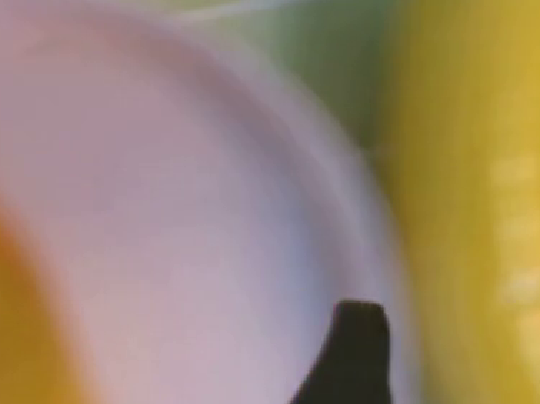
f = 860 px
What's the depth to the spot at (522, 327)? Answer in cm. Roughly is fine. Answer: 18 cm.
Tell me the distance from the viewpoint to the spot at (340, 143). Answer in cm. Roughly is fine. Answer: 21 cm.
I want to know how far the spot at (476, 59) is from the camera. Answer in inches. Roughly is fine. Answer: 7 in.
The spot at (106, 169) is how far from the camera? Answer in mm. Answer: 210 mm.
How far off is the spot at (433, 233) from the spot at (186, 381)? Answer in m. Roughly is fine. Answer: 0.08 m.
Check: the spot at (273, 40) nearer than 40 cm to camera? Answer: Yes.
